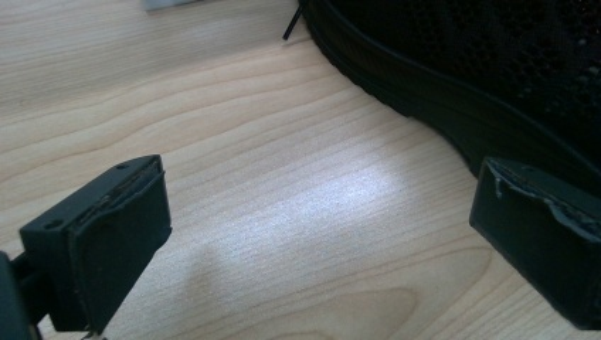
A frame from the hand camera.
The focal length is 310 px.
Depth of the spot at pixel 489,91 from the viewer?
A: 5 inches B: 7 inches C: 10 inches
A
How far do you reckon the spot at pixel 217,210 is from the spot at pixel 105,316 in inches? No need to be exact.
3 inches
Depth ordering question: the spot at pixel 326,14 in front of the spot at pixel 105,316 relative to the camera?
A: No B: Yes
A
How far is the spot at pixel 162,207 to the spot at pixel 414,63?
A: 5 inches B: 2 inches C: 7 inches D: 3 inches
A
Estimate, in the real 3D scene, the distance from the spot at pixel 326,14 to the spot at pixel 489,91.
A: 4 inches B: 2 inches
A
